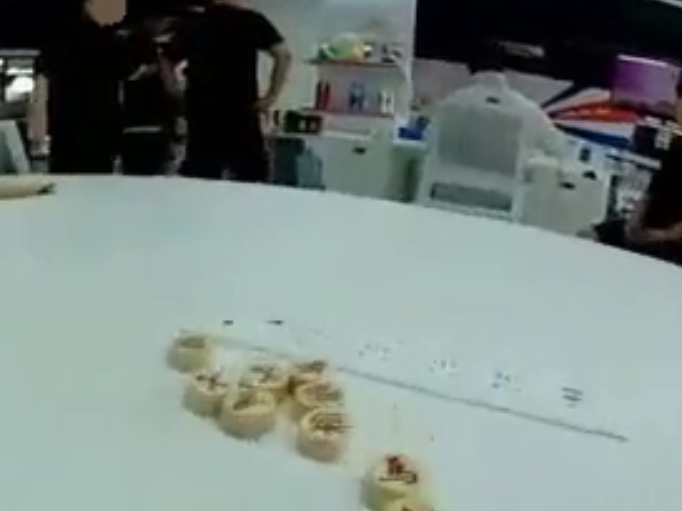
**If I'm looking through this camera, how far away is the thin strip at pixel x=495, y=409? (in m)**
0.28 metres

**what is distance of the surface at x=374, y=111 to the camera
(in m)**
3.77 metres

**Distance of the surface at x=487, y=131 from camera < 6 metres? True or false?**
true

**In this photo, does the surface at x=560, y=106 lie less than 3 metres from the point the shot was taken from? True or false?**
false

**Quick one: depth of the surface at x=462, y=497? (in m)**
0.21 metres

